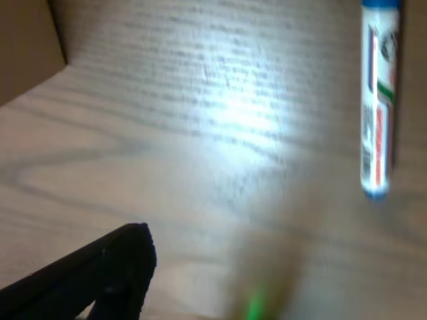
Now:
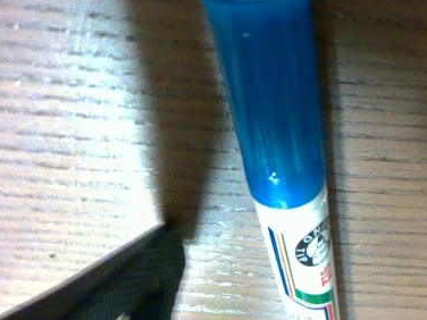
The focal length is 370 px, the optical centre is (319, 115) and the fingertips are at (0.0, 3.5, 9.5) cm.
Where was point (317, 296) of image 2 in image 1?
[385, 91]
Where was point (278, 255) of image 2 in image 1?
[371, 49]
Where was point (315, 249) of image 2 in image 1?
[391, 49]
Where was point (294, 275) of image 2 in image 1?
[377, 65]
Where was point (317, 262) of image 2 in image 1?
[390, 61]
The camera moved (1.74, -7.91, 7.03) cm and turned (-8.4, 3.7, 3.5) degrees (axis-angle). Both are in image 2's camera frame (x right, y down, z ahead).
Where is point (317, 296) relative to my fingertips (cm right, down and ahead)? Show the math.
In image 1: (385, 91)
Lens distortion: small
With the camera's turn undone = (385, 91) rotated by (8.4, -3.7, -3.5) degrees = (358, 33)
Shift in y = 33 - 296 = -263 px
Pixels from centre = 33 - 115 = -82 px
Depth = (focal length · move down - pixels from centre · move ahead) / shift = (370 · (-7.91) - (-82) · 7.03) / (-263) = (-2926.7 - (-576.46)) / (-263) = -2350.24 / (-263) = 8.9 cm
Right of the camera = (x - centre x) · depth / focal length = (317 - 319) · 8.9 / 370 = 0.0 cm
Down from the camera = (y - centre y) · depth / focal length = (296 - 115) · 8.9 / 370 = 4.4 cm
From the fingertips = (right, down, depth) - fingertips = (0.0, 4.4, 8.9) - (0.0, 3.5, 9.5) = (0.0, 0.9, -0.6) cm
Would the fingertips close on that exact spot? yes
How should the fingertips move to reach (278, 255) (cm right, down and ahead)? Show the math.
In image 1: (371, 49)
Lens distortion: small
With the camera's turn undone = (371, 49) rotated by (8.4, -3.7, -3.5) degrees = (342, -11)
Shift in y = -11 - 255 = -266 px
Pixels from centre = -11 - 115 = -126 px
Depth = (focal length · move down - pixels from centre · move ahead) / shift = (370 · (-7.91) - (-126) · 7.03) / (-266) = (-2926.7 - (-885.78)) / (-266) = -2040.92 / (-266) = 7.7 cm
Right of the camera = (x - centre x) · depth / focal length = (278 - 319) · 7.7 / 370 = -0.9 cm
Down from the camera = (y - centre y) · depth / focal length = (255 - 115) · 7.7 / 370 = 2.9 cm
From the fingertips = (right, down, depth) - fingertips = (-0.9, 2.9, 7.7) - (0.0, 3.5, 9.5) = (-0.9, -0.6, -1.8) cm
Would the fingertips close on that exact spot? maybe
